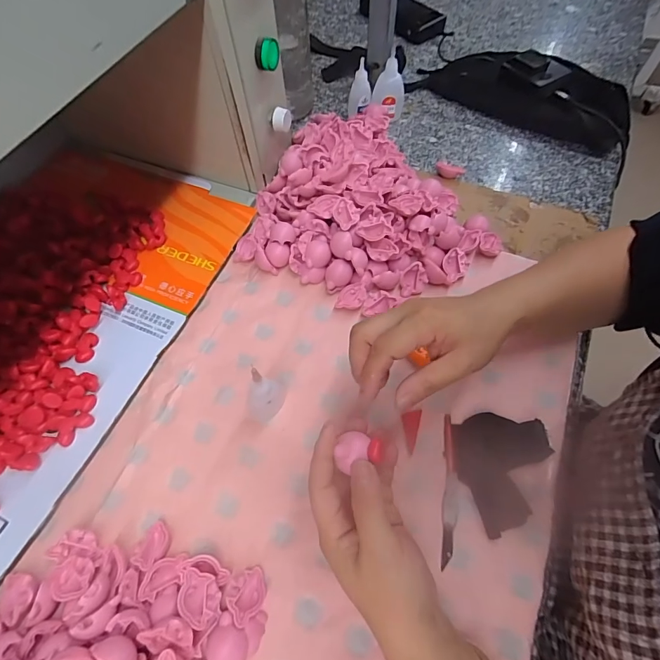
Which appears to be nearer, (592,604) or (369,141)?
(592,604)

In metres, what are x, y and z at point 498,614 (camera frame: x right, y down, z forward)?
(0.123, 0.208, 0.291)

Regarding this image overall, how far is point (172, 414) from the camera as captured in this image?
0.368 m

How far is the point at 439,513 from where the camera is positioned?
0.336 meters

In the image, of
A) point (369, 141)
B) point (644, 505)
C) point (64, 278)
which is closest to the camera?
point (644, 505)

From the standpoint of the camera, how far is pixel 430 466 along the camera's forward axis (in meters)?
0.353

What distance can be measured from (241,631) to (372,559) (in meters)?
0.118

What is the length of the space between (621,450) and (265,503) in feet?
0.860

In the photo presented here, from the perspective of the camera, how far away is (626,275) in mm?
333

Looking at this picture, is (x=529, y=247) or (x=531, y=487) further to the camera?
(x=529, y=247)

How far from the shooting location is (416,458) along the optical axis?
356 mm

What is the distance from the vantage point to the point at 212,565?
30.0 cm

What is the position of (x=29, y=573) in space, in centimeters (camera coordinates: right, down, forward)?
(-22.8, 18.4, 30.1)

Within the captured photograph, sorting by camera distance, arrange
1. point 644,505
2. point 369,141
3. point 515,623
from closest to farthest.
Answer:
point 644,505, point 515,623, point 369,141

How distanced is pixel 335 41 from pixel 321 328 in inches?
22.00

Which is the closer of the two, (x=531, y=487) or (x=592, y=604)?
(x=592, y=604)

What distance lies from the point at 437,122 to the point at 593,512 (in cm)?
51.8

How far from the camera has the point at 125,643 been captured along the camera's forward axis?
257mm

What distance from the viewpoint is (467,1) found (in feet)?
2.333

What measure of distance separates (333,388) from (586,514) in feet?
0.705

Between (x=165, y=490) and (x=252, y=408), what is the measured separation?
0.098 meters

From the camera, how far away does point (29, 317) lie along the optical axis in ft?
1.266

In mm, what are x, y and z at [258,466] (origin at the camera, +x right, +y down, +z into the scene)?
(-62, 119, 345)
